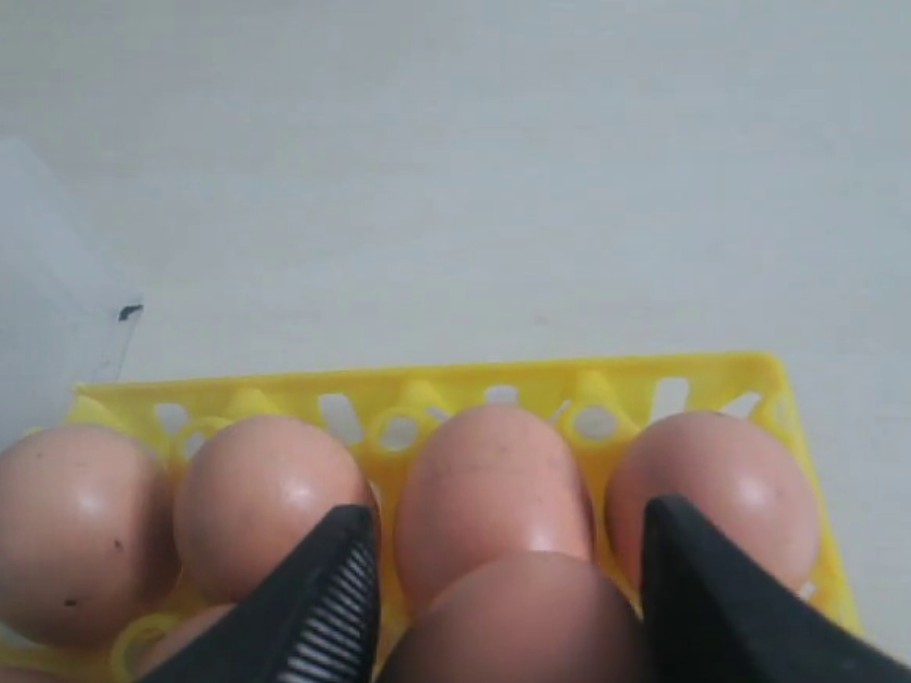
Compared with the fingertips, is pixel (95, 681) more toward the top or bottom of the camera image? bottom
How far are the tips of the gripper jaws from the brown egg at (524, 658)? 3.0 centimeters
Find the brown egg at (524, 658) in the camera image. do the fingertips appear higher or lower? higher
